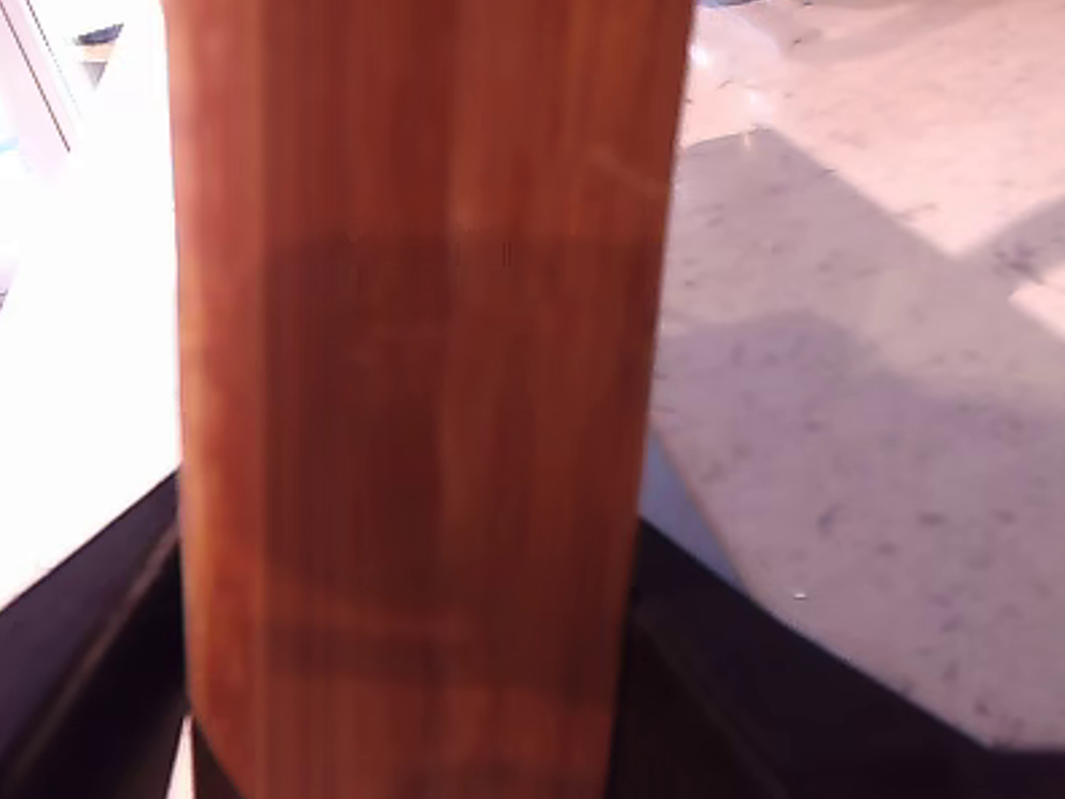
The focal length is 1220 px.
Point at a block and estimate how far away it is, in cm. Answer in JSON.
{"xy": [423, 135], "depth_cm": 8.7}
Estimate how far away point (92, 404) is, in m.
0.461
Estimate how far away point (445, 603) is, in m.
0.101
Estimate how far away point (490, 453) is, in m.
0.097
